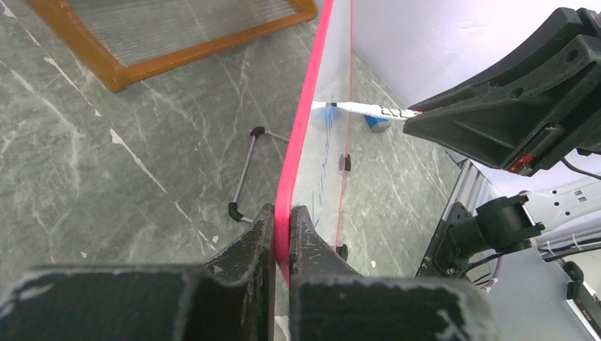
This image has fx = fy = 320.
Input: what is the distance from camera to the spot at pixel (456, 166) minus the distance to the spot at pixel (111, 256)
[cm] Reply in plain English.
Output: Looks like 46.5 cm.
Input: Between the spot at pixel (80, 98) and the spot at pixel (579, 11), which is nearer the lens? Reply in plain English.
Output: The spot at pixel (579, 11).
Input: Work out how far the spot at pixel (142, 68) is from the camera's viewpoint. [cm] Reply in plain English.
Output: About 41.3 cm.
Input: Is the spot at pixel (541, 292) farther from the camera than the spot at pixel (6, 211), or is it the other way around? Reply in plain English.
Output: I think the spot at pixel (541, 292).
